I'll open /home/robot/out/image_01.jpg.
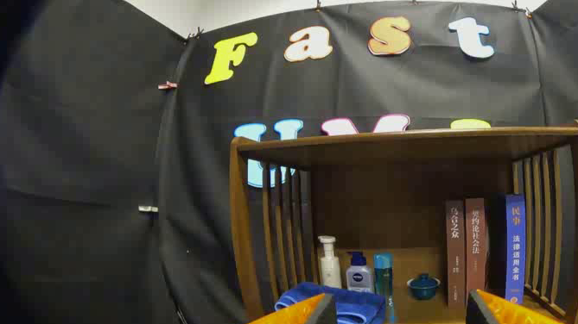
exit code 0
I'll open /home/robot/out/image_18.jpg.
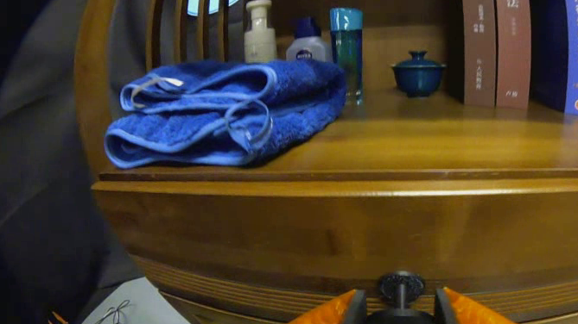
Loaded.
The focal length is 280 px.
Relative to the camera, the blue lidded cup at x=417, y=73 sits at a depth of 11.6 in.
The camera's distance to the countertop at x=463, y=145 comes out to 5.6 in.
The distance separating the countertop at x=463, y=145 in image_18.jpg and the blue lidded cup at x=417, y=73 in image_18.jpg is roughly 7.7 in.
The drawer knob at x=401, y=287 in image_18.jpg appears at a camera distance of 4.6 in.
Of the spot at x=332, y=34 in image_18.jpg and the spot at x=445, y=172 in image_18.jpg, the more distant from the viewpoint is the spot at x=332, y=34 in image_18.jpg.
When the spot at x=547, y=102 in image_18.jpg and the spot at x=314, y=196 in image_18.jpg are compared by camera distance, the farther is the spot at x=547, y=102 in image_18.jpg.
